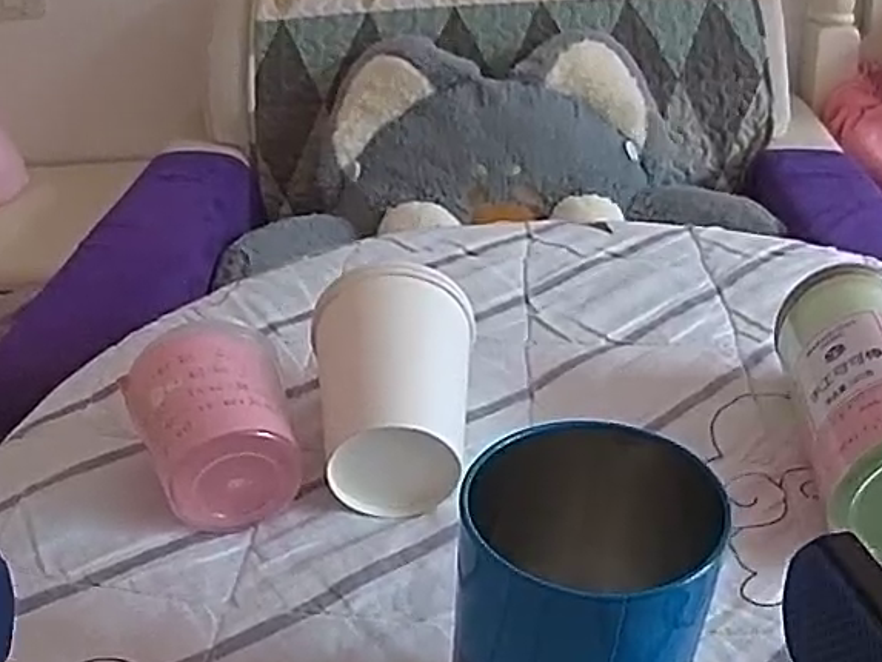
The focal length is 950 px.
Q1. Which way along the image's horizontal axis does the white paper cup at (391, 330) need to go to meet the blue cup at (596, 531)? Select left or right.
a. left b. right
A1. b

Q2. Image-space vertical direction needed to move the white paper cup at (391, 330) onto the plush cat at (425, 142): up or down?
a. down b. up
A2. b

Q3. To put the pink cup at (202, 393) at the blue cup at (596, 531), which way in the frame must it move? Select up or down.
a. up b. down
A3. b

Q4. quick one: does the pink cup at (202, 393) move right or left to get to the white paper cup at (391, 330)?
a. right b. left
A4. a

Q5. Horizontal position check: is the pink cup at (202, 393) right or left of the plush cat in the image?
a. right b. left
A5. b

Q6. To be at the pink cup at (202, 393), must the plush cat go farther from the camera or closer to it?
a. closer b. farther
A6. a

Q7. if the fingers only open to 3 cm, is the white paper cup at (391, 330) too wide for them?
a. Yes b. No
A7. a

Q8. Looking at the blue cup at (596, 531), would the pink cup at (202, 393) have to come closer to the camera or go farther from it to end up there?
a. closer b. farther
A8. a

